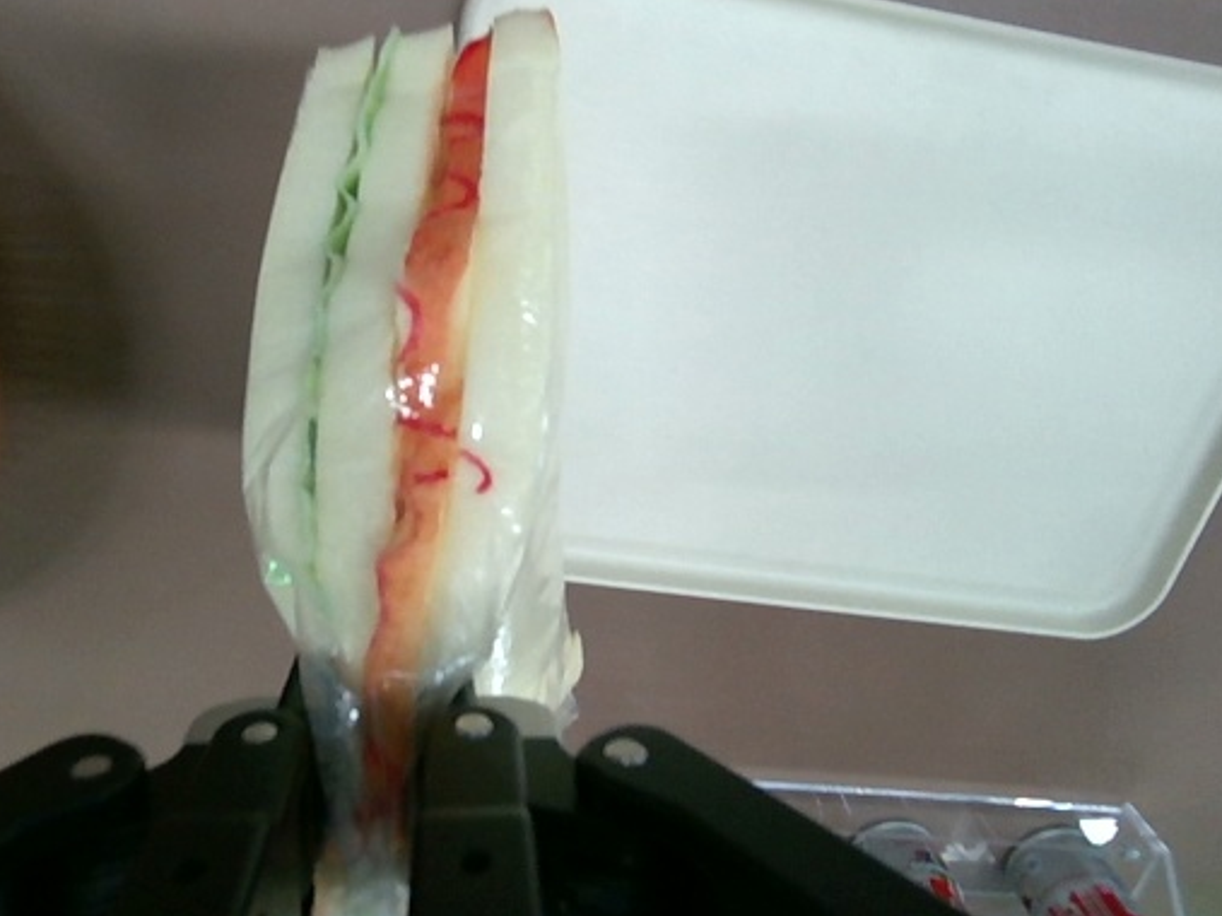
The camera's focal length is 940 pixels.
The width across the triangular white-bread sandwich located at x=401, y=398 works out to 0.049 m.
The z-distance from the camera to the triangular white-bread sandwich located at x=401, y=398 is 0.143 m.
